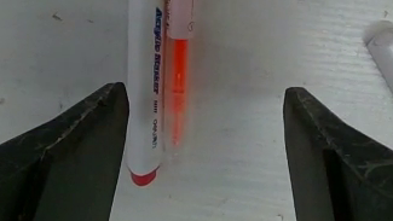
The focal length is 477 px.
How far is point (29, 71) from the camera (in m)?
0.181
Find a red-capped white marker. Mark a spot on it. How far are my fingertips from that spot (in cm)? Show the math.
Where the fingertips would meet: at (203, 96), depth ~ 14.9 cm
Red-capped white marker: at (148, 16), depth ~ 16.7 cm
Forward = object depth - fingertip depth = 16.7 - 14.9 = 1.8 cm
Right of the fingertips ~ -2.0 cm
Down from the fingertips ~ -2.6 cm
Straight-line distance = sqrt(forward**2 + right**2 + down**2) = sqrt(1.8**2 + (-2.0)**2 + (-2.6)**2) = 3.7 cm
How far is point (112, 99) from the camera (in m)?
0.134
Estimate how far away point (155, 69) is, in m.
0.174
